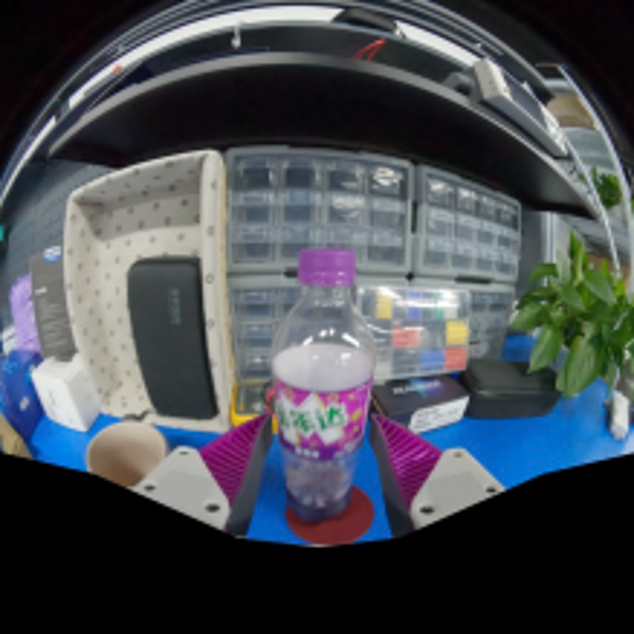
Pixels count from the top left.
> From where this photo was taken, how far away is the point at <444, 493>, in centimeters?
6.4
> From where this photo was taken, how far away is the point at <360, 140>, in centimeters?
40.2
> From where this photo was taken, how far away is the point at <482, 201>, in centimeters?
34.5
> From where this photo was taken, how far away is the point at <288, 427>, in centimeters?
13.7
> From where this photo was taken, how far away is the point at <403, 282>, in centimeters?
36.7
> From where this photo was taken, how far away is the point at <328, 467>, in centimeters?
14.2
